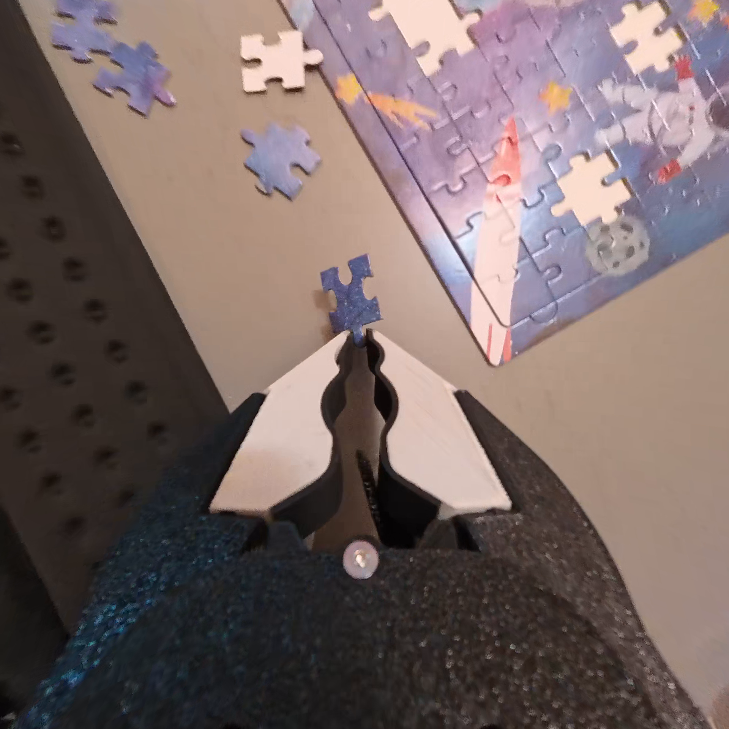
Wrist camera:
In the actual world, the space puzzle located at 493,244 is how far from point 568,344? Reply in plain English.
About 6.6 centimetres, straight-line.

How far back from the lens is the space puzzle located at 493,244? Reply in plain English.
Approximately 16.1 centimetres.

Tell me how far into the scene the space-themed jigsaw puzzle located at 552,158 sits, measured from the camera. Reply in plain English.
The space-themed jigsaw puzzle located at 552,158 sits about 16.1 centimetres away.

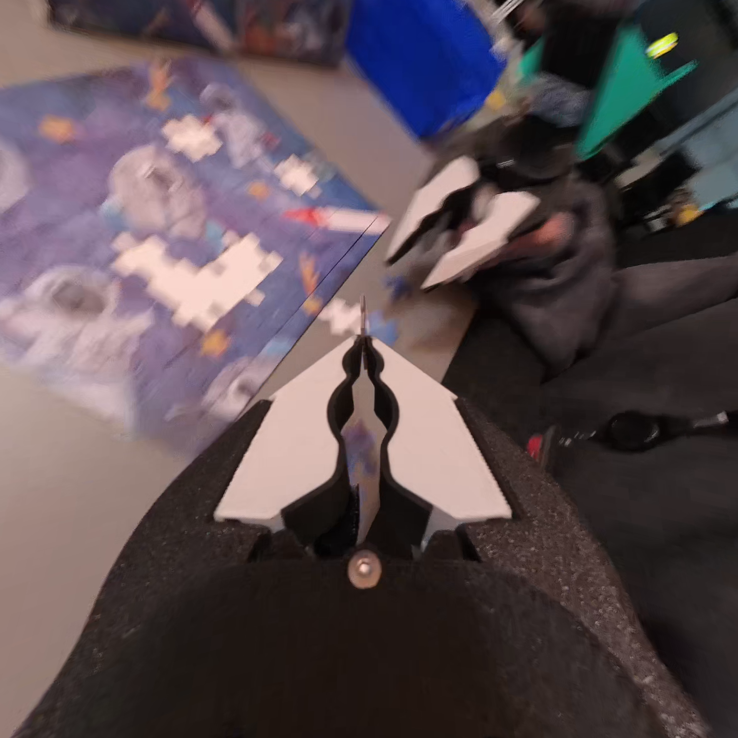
In the actual world, the jigsaw puzzle located at 132,255 is how far from the green bin located at 622,87? Reply in plain English.
About 145.9 centimetres, straight-line.

How far back from the lens is the jigsaw puzzle located at 132,255? Reply in plain English.
Approximately 18.2 centimetres.

Tell me how far into the scene the dark grey sleeve located at 559,288 sits, measured from the camera. Reply in plain English.
The dark grey sleeve located at 559,288 sits about 32.5 centimetres away.

